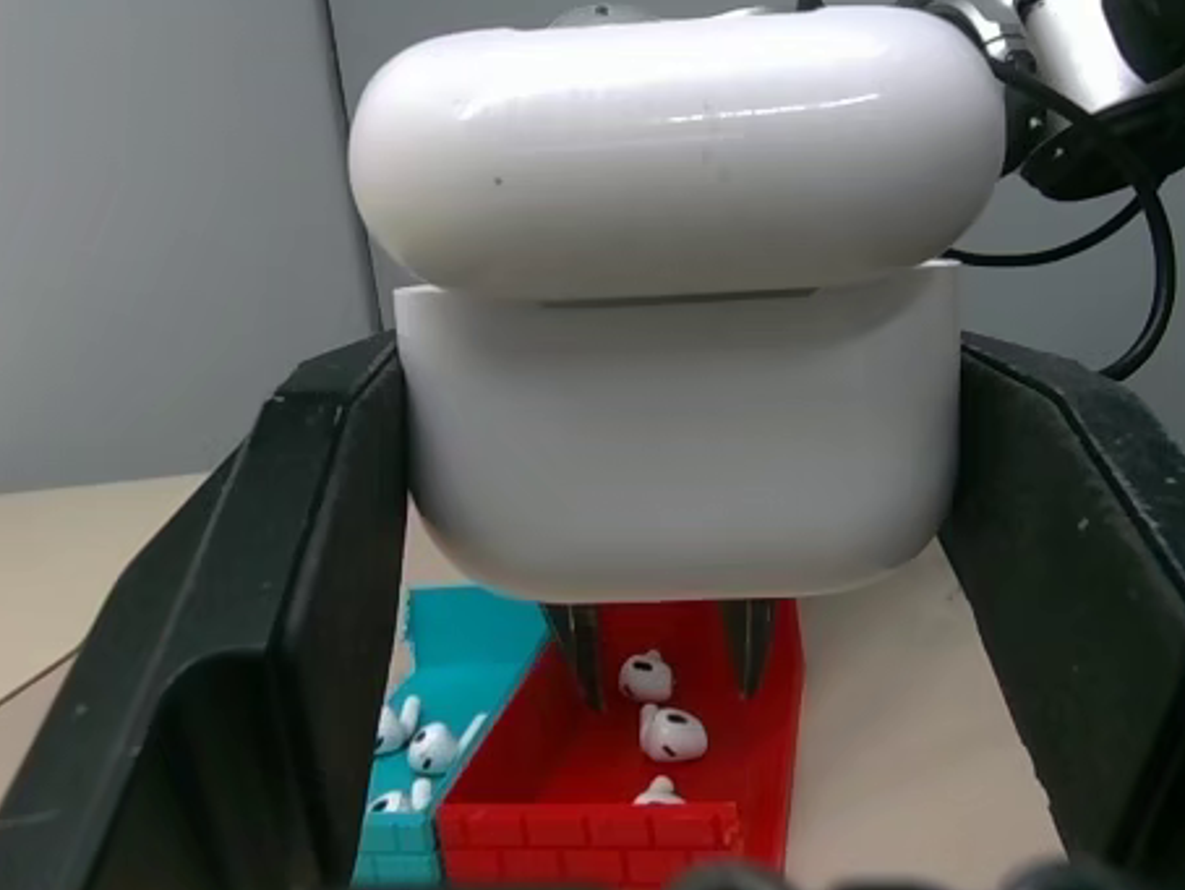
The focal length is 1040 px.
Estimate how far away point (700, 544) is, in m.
0.09
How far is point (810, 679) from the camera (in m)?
0.33
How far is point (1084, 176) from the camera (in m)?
0.37
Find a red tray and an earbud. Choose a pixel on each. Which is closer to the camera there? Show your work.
Red tray: at (538, 810), depth ≈ 21.9 cm
Earbud: at (672, 737), depth ≈ 28.6 cm
Compare the depths: 21.9 < 28.6
Closer to the camera: red tray
